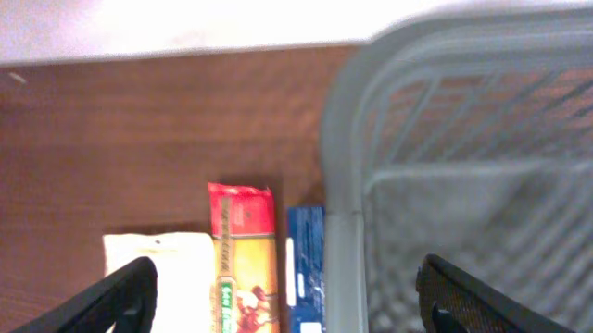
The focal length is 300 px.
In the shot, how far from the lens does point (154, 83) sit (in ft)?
1.60

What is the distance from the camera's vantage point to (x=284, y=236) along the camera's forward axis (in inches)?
16.55

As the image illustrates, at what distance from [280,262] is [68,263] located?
31.9 cm

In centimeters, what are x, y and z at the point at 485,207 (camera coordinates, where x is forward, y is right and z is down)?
(37.8, 23.9, 5.2)

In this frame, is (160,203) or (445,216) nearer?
(445,216)

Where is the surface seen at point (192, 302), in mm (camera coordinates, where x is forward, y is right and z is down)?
(404, -142, 184)

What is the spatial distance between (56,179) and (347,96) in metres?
0.52

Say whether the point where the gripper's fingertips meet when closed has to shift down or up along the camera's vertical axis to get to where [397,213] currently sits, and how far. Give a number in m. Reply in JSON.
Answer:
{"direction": "down", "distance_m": 0.026}

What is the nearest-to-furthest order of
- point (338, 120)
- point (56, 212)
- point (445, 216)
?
point (338, 120), point (445, 216), point (56, 212)

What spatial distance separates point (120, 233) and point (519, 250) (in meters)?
0.54

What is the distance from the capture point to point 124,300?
0.239 ft

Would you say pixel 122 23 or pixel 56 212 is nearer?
pixel 122 23

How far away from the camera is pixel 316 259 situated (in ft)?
1.12

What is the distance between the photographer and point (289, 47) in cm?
47.6

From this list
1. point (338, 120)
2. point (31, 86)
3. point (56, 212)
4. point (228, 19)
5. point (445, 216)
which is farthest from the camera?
point (31, 86)

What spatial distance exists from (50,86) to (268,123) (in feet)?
1.26

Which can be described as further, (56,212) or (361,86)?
(56,212)

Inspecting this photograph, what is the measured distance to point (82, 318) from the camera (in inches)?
2.30

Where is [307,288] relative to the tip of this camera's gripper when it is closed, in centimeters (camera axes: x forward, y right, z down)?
(24.2, 1.2, 10.3)

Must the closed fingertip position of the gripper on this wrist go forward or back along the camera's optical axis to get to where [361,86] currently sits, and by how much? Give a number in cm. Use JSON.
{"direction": "forward", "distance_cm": 6.3}

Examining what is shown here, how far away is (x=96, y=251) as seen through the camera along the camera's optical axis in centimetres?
44.2

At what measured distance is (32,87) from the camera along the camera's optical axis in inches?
20.02

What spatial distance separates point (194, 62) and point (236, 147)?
0.17m

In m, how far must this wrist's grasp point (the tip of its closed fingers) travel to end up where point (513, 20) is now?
0.17

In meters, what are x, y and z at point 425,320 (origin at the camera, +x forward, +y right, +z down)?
(0.094, 0.040, 0.048)

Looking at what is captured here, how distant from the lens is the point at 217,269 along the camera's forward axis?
0.40 meters

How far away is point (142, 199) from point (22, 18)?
0.955ft
